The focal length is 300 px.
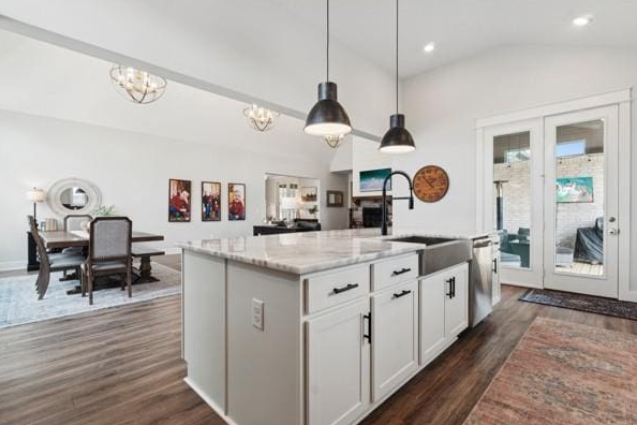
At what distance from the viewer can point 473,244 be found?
275 centimetres

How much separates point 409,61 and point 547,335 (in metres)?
4.23

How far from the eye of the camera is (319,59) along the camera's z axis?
155 inches

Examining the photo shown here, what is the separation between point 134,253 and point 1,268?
341cm

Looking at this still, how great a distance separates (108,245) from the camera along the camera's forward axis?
12.5ft

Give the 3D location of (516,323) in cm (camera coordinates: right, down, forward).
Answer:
(199, 112, 306)

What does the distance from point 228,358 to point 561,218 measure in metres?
4.61

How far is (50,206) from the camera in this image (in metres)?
6.16

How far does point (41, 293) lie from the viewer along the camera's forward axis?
3.76m

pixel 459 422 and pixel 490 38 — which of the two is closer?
pixel 459 422

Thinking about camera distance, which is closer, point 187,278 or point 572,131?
point 187,278

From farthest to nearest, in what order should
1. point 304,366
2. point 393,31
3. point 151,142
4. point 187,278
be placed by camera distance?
1. point 151,142
2. point 393,31
3. point 187,278
4. point 304,366

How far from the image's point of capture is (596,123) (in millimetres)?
3934

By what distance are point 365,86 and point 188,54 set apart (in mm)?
2831

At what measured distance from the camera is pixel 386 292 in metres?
1.70

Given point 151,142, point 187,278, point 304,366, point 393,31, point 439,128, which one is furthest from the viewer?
point 151,142

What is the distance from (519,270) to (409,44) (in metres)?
3.72

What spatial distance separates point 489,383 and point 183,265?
2172 millimetres

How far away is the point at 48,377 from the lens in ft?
6.78

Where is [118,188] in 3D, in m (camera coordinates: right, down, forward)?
(-4.60, -0.55, 6.95)

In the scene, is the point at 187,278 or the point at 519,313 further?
the point at 519,313

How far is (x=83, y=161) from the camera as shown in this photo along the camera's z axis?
21.4 feet

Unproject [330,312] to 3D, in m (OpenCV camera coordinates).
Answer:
(0.05, 0.45, 1.36)
